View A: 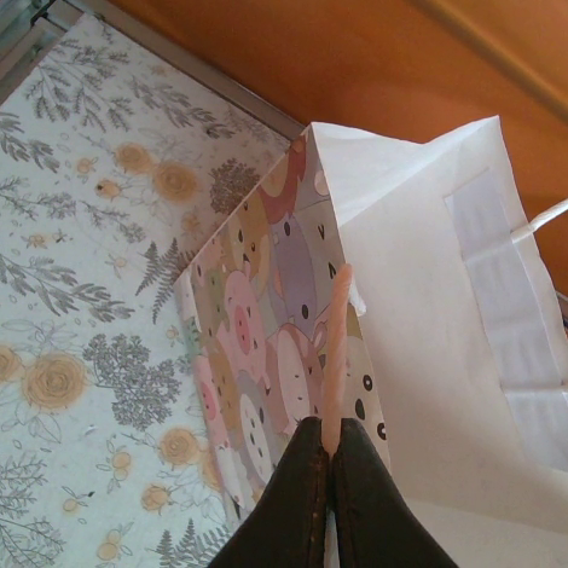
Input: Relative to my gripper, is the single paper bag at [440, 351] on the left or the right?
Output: Right.
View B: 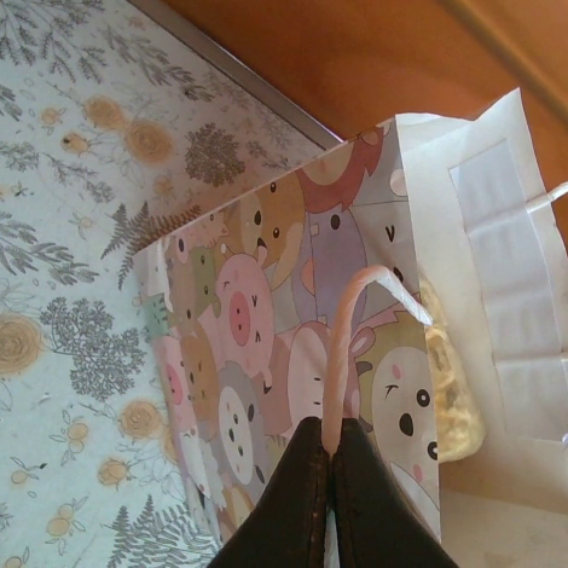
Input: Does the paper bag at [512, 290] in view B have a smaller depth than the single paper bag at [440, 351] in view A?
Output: Yes.
